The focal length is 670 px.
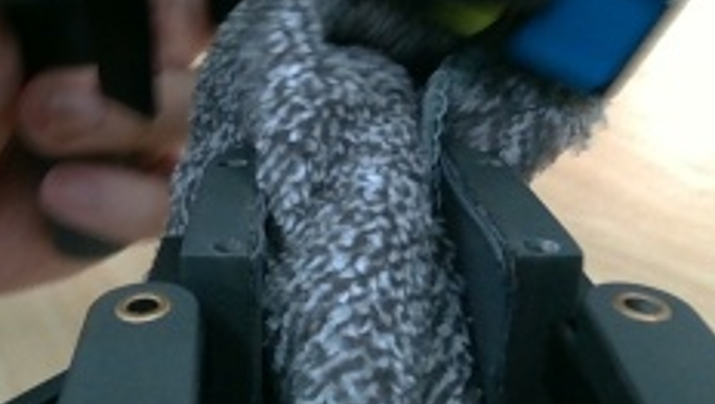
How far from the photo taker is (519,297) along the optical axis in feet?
0.25

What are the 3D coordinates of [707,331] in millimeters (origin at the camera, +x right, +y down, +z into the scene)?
(35, 13, 71)

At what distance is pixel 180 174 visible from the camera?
4.01 inches

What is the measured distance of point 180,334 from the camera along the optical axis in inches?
2.53

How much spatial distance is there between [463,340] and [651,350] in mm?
22

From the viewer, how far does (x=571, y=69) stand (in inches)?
3.82

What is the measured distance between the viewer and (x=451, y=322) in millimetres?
84

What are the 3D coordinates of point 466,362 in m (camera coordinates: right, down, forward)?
(0.013, 0.019, 0.083)

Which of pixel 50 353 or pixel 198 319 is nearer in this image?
pixel 198 319

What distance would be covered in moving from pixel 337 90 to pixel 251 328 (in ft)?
0.11

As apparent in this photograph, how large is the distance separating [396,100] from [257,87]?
0.74 inches

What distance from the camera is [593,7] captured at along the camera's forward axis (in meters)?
0.09

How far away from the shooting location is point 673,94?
0.39 metres

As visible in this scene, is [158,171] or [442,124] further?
[158,171]

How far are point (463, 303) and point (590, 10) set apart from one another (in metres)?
0.04

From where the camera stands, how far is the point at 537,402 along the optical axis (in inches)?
3.17

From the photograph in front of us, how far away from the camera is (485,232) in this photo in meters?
0.08

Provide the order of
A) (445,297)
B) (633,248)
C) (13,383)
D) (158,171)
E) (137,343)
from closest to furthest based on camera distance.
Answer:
(137,343) → (445,297) → (158,171) → (13,383) → (633,248)

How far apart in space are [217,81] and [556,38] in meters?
0.05

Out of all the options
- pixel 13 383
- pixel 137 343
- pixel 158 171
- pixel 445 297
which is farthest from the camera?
pixel 13 383

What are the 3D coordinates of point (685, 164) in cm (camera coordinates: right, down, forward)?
(15.3, -1.8, 32.7)

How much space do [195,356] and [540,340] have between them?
39 millimetres

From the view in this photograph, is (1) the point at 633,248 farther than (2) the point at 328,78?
Yes
